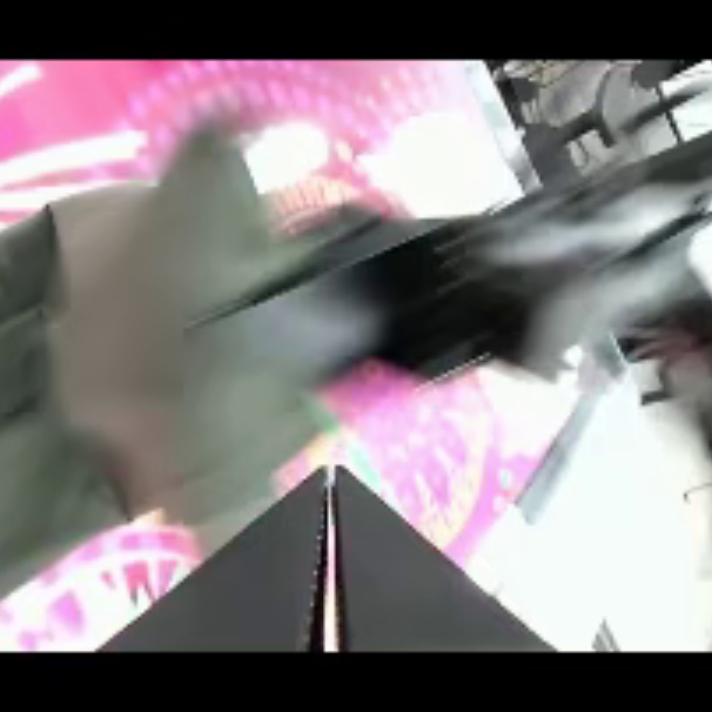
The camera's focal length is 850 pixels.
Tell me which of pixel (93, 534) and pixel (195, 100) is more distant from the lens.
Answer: Farther: pixel (195, 100)
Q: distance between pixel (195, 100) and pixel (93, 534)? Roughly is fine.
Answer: approx 34 cm
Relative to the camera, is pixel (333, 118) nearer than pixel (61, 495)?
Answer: No.
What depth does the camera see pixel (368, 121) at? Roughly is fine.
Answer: About 83 cm.
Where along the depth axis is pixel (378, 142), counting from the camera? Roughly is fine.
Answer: It's roughly 83 cm from the lens.
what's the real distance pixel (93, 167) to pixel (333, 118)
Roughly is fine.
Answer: About 29 cm.
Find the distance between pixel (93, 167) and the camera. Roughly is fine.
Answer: 56 cm from the camera.
